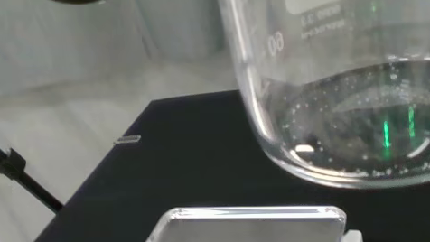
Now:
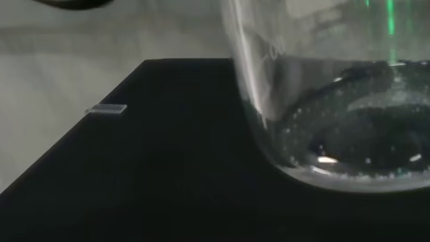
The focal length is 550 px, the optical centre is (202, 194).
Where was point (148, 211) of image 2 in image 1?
[160, 200]
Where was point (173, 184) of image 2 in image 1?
[175, 182]
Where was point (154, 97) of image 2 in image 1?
[159, 127]
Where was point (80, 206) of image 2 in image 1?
[118, 202]
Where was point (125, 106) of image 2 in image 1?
[140, 136]
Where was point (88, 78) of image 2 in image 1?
[111, 116]
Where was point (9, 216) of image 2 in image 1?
[75, 213]
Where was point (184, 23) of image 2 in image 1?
[180, 67]
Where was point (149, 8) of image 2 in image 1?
[151, 59]
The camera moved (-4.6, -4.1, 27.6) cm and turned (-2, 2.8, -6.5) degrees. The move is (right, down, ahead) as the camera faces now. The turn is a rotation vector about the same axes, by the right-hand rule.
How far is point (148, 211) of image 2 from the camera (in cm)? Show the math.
Same point in image 1: (160, 200)
Lens distortion: small
Without the rotation = (160, 200) rotated by (2, -2.8, 6.5) degrees = (134, 174)
Shift in y = 174 - 211 = -37 px
Pixels from centre = 174 - 194 = -20 px
Depth = (focal length · move down - pixels from centre · move ahead) / shift = (550 · (-4.1) - (-20) · 27.6) / (-37) = (-2255 - (-552)) / (-37) = -1703 / (-37) = 46.0 cm
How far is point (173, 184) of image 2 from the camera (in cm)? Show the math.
Same point in image 1: (175, 182)
Lens distortion: small
Without the rotation = (175, 182) rotated by (2, -2.8, 6.5) degrees = (151, 158)
Shift in y = 158 - 184 = -26 px
Pixels from centre = 158 - 194 = -36 px
Depth = (focal length · move down - pixels from centre · move ahead) / shift = (550 · (-4.1) - (-36) · 27.6) / (-26) = (-2255 - (-993.6)) / (-26) = -1261.4 / (-26) = 48.5 cm
